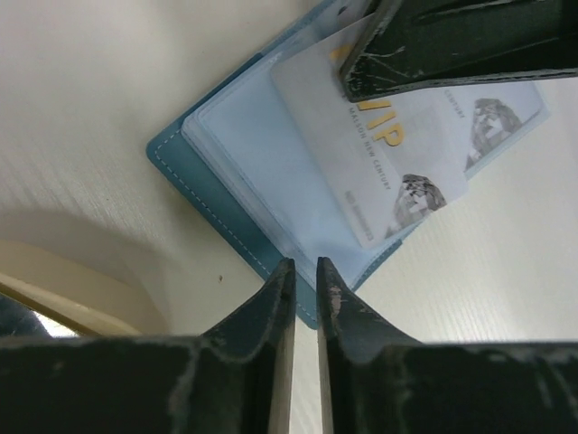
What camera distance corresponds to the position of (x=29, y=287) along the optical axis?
0.338 ft

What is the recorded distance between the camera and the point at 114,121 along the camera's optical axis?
14.3 centimetres

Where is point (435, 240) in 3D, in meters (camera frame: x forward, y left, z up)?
(0.186, -0.072, -0.011)

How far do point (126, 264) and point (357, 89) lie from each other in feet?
0.351

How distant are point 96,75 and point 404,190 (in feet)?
0.412

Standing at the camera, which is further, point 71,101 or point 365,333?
point 71,101

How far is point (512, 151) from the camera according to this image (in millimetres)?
192

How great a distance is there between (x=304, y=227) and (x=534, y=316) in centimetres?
15.1

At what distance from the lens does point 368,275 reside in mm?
172

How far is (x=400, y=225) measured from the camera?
0.550 feet

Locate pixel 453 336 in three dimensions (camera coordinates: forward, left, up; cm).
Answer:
(19.7, -8.5, -6.2)

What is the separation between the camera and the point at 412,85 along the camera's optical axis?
133 mm

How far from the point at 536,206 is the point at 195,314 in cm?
18.1

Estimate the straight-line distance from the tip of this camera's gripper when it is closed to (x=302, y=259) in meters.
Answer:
0.011

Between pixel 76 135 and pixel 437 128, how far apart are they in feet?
0.459

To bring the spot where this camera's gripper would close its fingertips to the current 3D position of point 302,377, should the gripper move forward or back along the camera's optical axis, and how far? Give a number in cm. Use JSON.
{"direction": "forward", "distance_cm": 2.7}

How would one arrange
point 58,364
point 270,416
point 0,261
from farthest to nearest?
1. point 0,261
2. point 270,416
3. point 58,364

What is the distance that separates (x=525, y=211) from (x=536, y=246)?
0.022 metres

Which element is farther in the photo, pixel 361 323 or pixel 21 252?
pixel 21 252

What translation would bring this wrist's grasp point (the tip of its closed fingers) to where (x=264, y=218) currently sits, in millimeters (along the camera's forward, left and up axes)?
(4, 16, 18)

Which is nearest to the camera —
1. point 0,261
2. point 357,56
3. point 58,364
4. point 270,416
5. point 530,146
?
point 58,364

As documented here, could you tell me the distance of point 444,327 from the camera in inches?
7.65

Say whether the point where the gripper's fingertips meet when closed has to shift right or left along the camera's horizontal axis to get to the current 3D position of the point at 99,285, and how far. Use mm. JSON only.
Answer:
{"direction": "left", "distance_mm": 66}

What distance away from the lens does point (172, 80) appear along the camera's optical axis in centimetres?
14.6

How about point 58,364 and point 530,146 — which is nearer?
point 58,364

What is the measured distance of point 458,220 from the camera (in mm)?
188

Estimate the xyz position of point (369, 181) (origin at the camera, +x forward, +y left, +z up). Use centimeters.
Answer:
(16.1, -3.4, 1.5)
